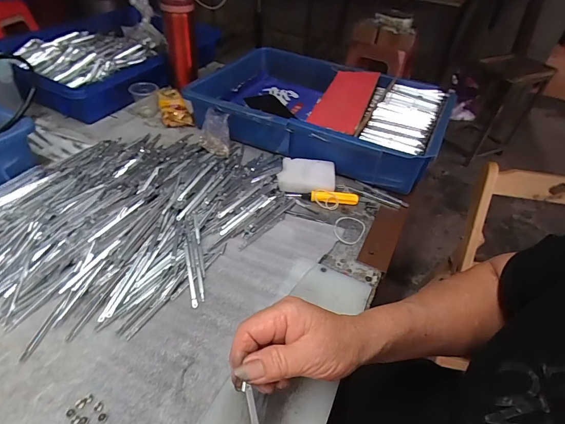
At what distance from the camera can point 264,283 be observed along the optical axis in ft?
1.27

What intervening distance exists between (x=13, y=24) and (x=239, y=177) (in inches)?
66.61

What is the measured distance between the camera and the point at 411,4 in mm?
1332

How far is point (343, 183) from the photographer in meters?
0.53

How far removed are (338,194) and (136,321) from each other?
0.30 m

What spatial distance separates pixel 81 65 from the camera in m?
0.60

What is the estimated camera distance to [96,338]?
1.098 feet

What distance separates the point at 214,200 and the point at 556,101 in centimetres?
200.2

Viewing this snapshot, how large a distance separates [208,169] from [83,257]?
0.644 ft

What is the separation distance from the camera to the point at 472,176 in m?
1.53

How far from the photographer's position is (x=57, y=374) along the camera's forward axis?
1.020 ft

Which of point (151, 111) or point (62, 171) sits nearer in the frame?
point (62, 171)

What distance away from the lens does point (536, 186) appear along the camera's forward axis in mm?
732

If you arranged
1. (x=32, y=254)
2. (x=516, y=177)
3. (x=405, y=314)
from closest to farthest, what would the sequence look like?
(x=405, y=314) → (x=32, y=254) → (x=516, y=177)

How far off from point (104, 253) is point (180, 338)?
0.13m

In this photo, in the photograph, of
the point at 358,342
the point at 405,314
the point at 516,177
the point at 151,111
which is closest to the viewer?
the point at 358,342

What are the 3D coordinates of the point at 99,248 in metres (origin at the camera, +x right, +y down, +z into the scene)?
(-0.205, 0.041, 0.384)

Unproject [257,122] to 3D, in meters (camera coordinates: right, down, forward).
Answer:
(-0.040, -0.141, 0.540)

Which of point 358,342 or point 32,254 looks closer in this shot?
point 358,342

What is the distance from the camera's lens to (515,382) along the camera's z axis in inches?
8.69

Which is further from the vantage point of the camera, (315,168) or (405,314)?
(315,168)

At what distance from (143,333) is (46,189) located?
0.809ft

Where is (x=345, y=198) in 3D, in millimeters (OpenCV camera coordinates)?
(91, -19, 497)
